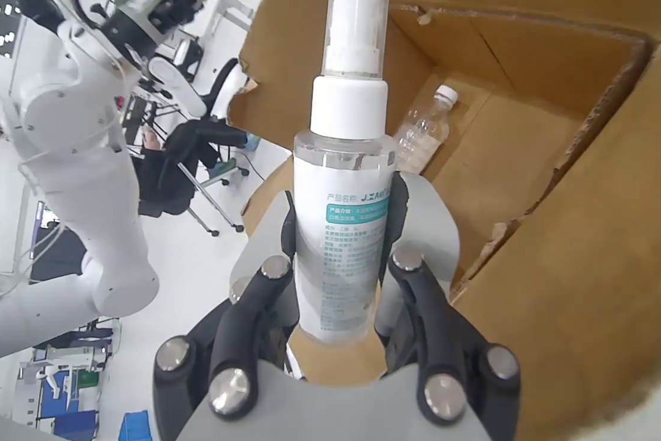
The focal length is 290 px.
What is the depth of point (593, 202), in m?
0.15
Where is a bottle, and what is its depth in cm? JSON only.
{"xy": [345, 157], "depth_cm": 9.8}
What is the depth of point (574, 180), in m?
0.16
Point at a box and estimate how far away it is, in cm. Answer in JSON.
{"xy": [549, 2], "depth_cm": 19.4}
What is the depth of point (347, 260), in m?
0.11
